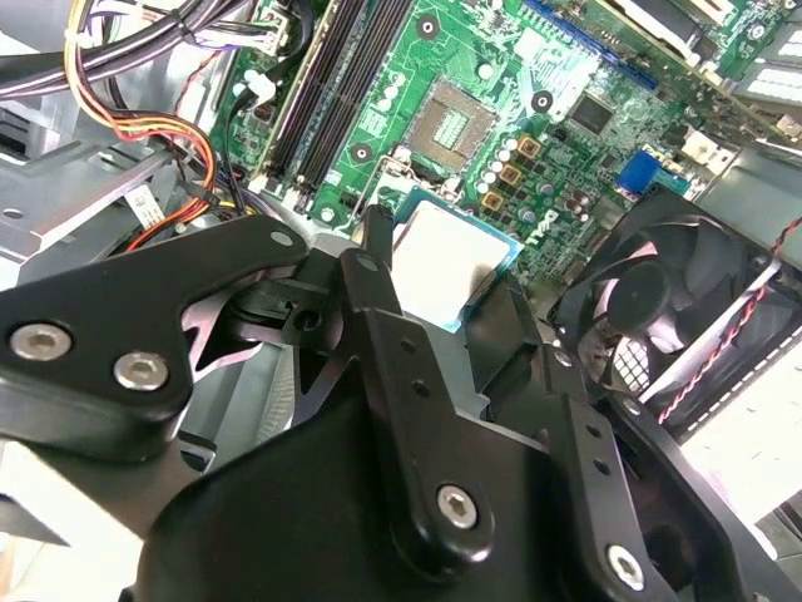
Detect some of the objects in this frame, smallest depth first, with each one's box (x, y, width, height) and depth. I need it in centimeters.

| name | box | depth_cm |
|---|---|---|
| black cooling fan | [551, 187, 201, 204] | 22.0 |
| yellow and orange cable | [64, 0, 152, 250] | 22.9 |
| black RAM module | [298, 0, 116, 192] | 25.2 |
| blue connector | [524, 0, 134, 92] | 25.9 |
| black RAM module | [266, 0, 101, 176] | 26.3 |
| green motherboard | [231, 0, 563, 300] | 28.0 |

